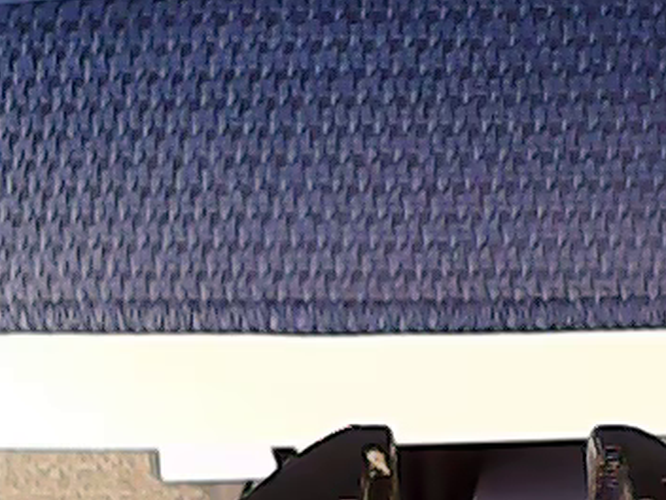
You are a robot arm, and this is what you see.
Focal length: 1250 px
<question>Work out how far the blue mat @ (438, 137) is from the camera's viewpoint. Use cm.</question>
<answer>29.0</answer>
<question>Please report the distance between the lens and the spot at (299, 154). Use cm.</question>
<answer>29.6</answer>
<question>Let me know the depth of the spot at (80, 69). Use cm.</question>
<answer>30.5</answer>
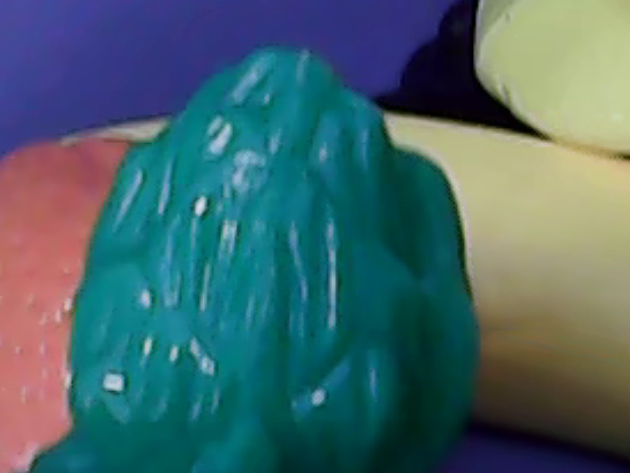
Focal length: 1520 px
<question>Work out how far the spot at (297, 83) is from the camera's viewpoint. Use cm.</question>
<answer>8.7</answer>
<question>Please report the distance between the lens and the spot at (157, 343). Use cm.</question>
<answer>8.7</answer>
<question>Let me know the depth of the spot at (279, 212). Use cm.</question>
<answer>8.5</answer>
